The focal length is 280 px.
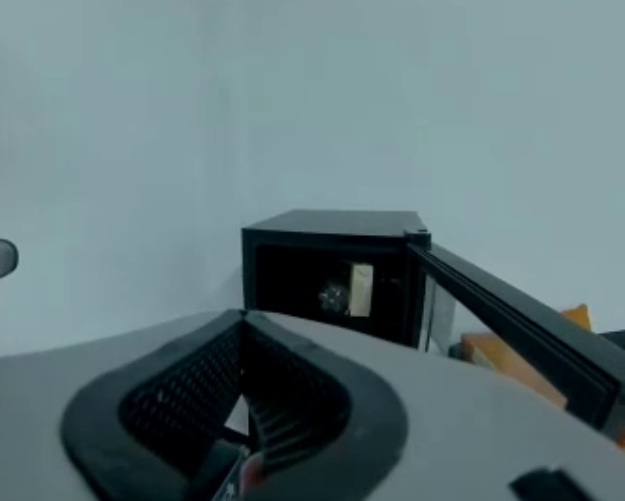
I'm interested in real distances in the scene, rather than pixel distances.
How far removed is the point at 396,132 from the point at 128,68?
0.816m

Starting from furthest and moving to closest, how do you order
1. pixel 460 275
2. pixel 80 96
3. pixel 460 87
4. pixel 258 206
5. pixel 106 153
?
pixel 258 206, pixel 460 87, pixel 106 153, pixel 80 96, pixel 460 275

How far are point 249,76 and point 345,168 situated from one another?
0.474 meters

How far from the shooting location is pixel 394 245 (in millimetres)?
562

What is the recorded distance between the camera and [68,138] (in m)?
0.470

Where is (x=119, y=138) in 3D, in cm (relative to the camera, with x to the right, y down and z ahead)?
(-51.2, -28.3, 60.6)

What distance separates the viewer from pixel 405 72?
2.451ft

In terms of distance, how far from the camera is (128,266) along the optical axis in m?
0.706

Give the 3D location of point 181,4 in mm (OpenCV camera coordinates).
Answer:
(-442, -874, 704)

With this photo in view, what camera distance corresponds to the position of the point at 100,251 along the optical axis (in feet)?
2.004

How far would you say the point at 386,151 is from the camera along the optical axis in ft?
2.718

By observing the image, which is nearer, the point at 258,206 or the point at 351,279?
the point at 351,279

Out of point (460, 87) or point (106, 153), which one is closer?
point (106, 153)

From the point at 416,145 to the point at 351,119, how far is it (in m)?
0.213

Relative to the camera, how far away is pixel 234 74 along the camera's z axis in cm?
84.9

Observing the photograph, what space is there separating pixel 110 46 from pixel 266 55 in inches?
20.59

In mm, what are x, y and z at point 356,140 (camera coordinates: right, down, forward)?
(145, -330, 840)

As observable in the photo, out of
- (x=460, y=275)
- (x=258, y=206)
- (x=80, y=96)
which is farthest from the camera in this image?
(x=258, y=206)

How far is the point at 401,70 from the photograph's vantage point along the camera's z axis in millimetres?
748

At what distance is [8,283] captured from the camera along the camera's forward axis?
1.303ft

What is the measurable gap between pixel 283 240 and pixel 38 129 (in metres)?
0.604

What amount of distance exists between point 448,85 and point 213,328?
91.3cm

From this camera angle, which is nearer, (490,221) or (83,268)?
(83,268)
